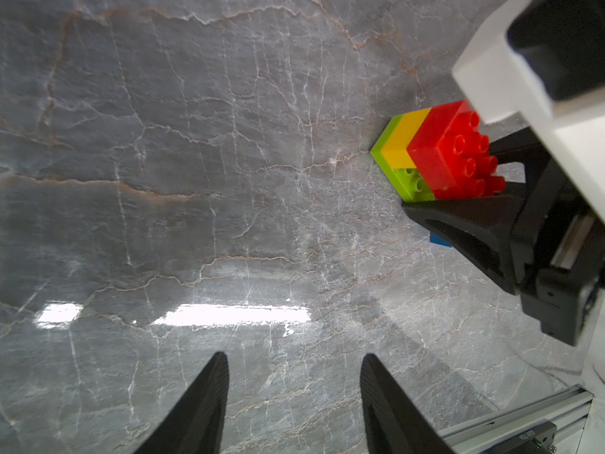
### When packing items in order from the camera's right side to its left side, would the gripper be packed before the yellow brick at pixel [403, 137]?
no

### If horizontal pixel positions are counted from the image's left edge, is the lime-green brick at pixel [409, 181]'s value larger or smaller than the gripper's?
larger

